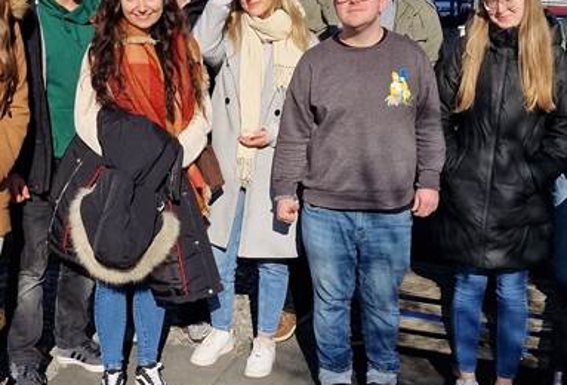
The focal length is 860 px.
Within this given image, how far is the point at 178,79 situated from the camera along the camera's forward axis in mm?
3903

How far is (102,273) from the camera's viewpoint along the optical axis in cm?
376

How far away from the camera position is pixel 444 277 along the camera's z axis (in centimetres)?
451

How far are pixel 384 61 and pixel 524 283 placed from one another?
3.95 ft

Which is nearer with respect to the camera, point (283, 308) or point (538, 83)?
point (538, 83)

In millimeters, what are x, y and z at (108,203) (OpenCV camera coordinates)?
(-755, 45, 3698)

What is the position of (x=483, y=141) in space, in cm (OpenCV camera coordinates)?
(88, -23, 387)

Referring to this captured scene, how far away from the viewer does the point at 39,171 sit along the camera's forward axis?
12.7 feet

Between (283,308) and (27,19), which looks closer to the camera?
(27,19)

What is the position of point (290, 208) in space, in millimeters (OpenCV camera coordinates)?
(30, 67, 3992)

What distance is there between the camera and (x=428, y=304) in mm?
4471

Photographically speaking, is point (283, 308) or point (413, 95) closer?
point (413, 95)

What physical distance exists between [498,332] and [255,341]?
1.23 metres

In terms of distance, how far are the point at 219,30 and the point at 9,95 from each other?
41.4 inches

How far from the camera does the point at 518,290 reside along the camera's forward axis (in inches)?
158

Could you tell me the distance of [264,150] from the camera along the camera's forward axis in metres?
4.29

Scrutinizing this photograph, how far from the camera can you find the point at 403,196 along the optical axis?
385 centimetres

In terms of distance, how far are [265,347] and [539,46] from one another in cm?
202

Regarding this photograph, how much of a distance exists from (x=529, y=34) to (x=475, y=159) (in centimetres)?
59

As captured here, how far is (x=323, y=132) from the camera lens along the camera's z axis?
3869mm

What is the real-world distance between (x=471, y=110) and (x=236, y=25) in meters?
1.19
